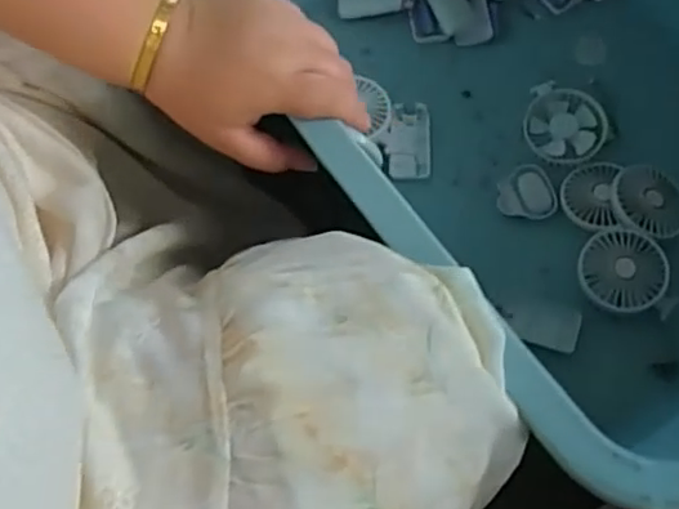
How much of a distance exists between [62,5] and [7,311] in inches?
7.78

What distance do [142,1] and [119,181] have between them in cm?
16.1

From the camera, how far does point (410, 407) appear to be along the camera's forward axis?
343 mm

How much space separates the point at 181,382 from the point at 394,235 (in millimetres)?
137

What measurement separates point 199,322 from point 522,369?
160 mm

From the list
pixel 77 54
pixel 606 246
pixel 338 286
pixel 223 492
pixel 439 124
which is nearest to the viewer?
pixel 223 492

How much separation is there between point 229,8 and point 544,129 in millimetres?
482

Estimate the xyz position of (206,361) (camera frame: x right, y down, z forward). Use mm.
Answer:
(-59, 48, 353)

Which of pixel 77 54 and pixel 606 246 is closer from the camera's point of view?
pixel 77 54

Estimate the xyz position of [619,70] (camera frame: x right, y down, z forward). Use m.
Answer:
(0.319, -0.210, 0.834)

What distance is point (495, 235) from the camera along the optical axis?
80.4cm

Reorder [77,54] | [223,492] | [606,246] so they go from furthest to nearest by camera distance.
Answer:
[606,246]
[77,54]
[223,492]

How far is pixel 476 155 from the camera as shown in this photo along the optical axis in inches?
33.07

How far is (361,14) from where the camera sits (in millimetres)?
899

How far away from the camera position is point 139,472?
13.17 inches

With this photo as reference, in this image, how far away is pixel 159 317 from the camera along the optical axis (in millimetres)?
388

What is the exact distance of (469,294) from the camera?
0.381 meters

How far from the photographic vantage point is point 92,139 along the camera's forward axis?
53.1 cm

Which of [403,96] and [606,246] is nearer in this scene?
[606,246]

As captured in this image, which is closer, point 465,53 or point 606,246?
point 606,246

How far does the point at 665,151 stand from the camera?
81.2cm

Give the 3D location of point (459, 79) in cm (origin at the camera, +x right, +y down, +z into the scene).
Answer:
(14.2, -20.6, 87.6)

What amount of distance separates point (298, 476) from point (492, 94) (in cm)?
63.5
